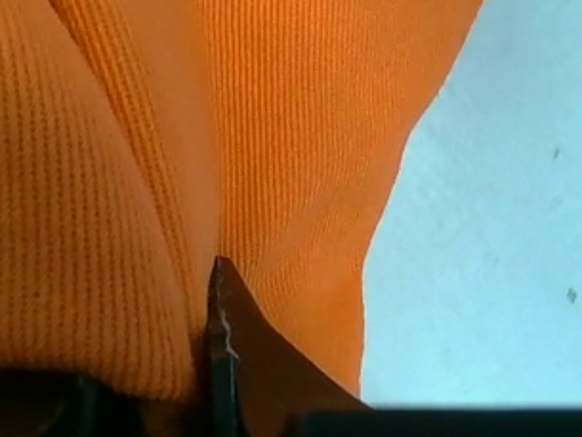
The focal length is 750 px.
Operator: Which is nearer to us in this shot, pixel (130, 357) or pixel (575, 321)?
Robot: Pixel (130, 357).
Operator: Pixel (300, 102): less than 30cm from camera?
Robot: Yep.
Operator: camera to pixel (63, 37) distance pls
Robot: About 8.7cm.
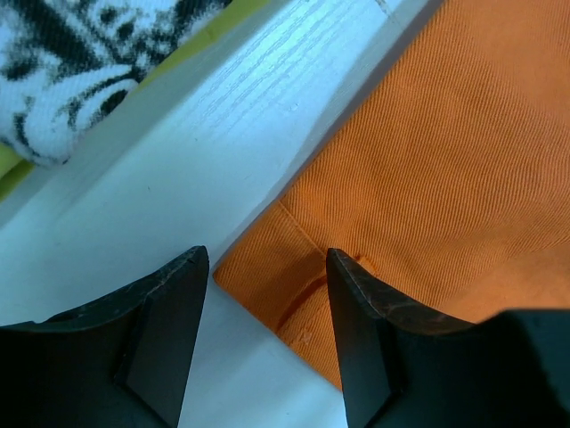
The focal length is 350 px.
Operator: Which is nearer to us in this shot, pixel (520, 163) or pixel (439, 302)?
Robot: Pixel (520, 163).
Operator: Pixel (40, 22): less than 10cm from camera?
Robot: Yep.
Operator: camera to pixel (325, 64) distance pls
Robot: About 15.0cm.
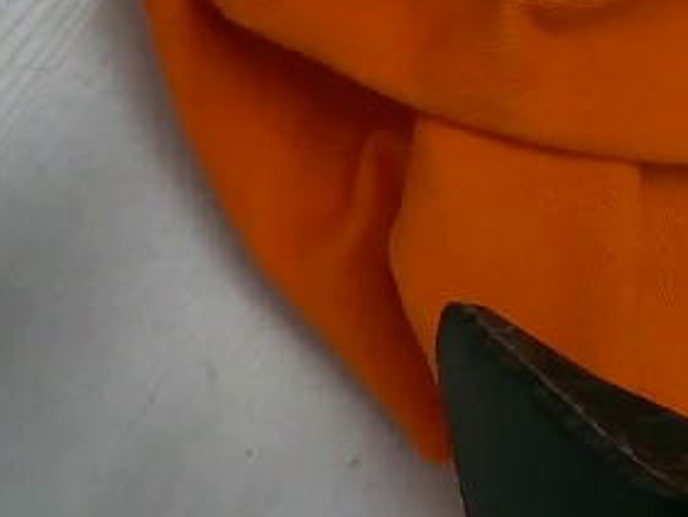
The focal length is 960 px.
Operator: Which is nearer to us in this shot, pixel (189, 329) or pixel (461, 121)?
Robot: Pixel (461, 121).
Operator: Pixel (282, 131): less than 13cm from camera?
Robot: Nope.
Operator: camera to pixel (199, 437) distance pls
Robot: About 29.1cm.
